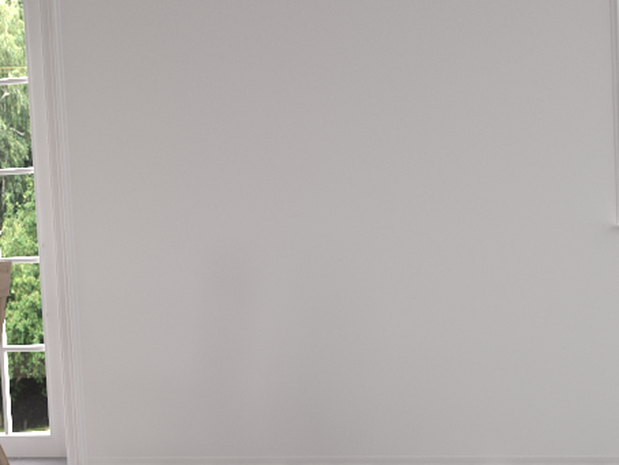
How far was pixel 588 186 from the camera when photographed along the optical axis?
430 centimetres

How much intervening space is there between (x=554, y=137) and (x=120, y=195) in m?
1.59

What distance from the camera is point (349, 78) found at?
4.39 meters

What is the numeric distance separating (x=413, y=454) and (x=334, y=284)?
2.25ft

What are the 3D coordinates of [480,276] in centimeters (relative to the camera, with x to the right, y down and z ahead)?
(61, 16, 436)

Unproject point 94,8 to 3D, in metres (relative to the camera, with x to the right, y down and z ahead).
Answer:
(-0.81, -0.84, 4.50)

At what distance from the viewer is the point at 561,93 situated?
4.29m

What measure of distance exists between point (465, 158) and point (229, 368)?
3.80 feet

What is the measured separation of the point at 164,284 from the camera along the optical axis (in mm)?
4525

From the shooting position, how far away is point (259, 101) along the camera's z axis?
4439 mm

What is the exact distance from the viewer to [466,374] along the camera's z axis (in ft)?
14.4

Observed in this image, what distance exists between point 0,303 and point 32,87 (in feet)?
5.43

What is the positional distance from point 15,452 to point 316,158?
5.73 feet

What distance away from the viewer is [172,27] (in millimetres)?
4467

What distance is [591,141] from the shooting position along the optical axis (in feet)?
14.1

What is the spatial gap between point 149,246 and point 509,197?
1.33 m

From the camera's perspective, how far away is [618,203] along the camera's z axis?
4278 mm

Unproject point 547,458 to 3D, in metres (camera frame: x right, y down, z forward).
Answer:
(0.85, 0.81, 4.37)
